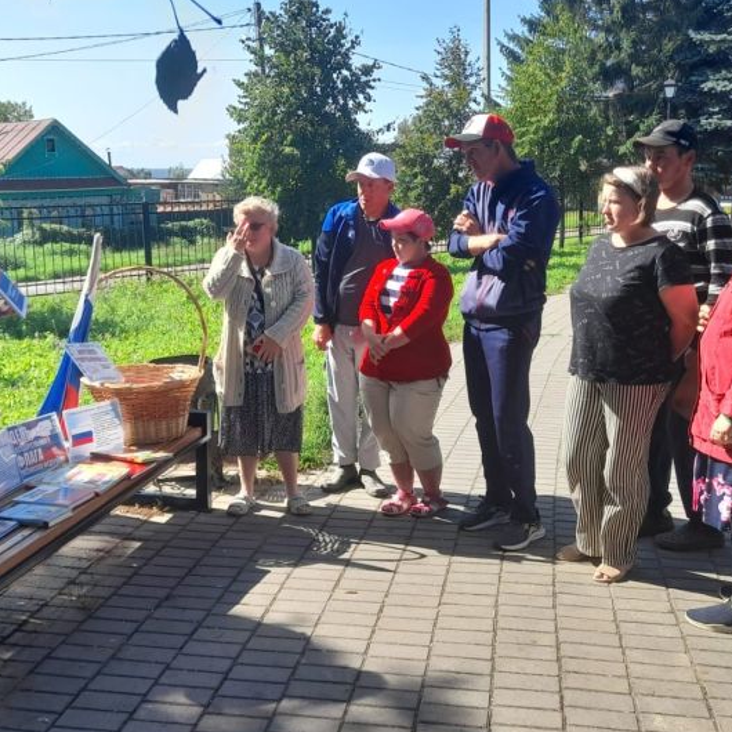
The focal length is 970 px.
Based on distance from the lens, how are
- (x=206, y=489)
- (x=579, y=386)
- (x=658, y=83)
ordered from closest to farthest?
(x=579, y=386) → (x=206, y=489) → (x=658, y=83)

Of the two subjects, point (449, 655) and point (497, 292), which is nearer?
point (449, 655)

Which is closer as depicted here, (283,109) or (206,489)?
(206,489)

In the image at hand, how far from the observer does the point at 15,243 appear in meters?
18.7

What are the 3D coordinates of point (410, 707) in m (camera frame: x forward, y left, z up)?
(3.31, -0.15, -1.14)

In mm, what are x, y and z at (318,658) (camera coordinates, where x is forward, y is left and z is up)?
(3678, 179, -1087)

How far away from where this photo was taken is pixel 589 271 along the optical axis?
4.23 metres

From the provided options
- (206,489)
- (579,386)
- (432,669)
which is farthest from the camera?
(206,489)

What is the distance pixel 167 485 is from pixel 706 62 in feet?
109

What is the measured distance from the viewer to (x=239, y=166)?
19420 millimetres

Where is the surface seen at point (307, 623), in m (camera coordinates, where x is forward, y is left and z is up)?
(3.98, 0.24, -1.04)

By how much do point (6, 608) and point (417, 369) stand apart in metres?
2.23

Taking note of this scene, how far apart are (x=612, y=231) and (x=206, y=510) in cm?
265

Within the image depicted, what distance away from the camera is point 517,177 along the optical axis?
185 inches

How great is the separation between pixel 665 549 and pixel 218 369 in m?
2.44

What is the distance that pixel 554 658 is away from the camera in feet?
12.1

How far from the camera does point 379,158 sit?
5.53 metres

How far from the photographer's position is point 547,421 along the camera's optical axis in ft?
25.2

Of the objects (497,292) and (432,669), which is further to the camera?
(497,292)

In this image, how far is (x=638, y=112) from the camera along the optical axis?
1467 inches

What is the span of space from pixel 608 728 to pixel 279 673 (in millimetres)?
1141

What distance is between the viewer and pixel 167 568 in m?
4.57

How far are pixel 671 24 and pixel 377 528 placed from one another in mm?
35962
